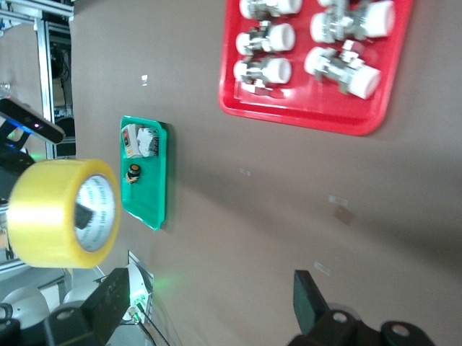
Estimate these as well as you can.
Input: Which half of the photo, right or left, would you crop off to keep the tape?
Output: right
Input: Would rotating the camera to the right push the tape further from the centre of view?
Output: yes
